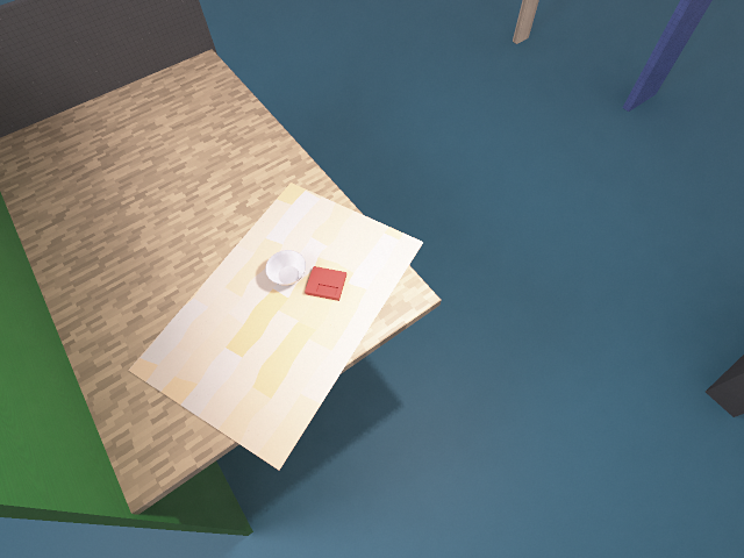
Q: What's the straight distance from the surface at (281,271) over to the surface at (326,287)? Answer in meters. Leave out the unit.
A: 0.113
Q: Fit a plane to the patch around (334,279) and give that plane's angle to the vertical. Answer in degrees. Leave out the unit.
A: 89
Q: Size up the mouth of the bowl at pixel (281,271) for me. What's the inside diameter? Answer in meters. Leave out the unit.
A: 0.086
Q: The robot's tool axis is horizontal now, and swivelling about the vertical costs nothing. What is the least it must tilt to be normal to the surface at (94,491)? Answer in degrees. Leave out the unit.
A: 0
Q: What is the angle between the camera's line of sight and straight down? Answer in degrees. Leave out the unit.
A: 30
